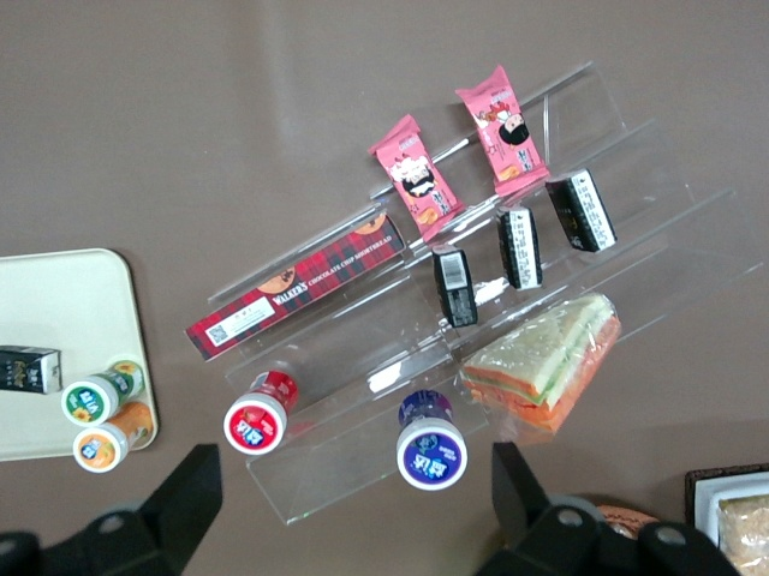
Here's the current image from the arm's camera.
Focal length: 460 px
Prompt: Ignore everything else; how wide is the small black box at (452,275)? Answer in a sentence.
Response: The true width of the small black box at (452,275) is 0.031 metres.

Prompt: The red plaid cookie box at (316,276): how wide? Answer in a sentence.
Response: The real-world width of the red plaid cookie box at (316,276) is close to 0.041 metres.

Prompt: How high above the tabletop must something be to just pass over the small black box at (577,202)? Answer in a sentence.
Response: Measured up from the tabletop, the highest point of the small black box at (577,202) is at 0.142 metres.

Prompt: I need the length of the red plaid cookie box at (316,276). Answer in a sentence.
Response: The object referred to as the red plaid cookie box at (316,276) is roughly 0.237 metres long.

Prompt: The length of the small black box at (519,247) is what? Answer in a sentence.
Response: Along its longest axis, the small black box at (519,247) measures 0.075 metres.

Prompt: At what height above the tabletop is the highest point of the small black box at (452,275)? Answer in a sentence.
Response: The top of the small black box at (452,275) is 0.143 metres above the tabletop.

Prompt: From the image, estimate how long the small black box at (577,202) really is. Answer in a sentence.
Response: The actual length of the small black box at (577,202) is close to 0.076 metres.

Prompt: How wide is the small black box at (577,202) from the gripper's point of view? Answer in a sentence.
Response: Measured across, the small black box at (577,202) comes to 0.043 metres.

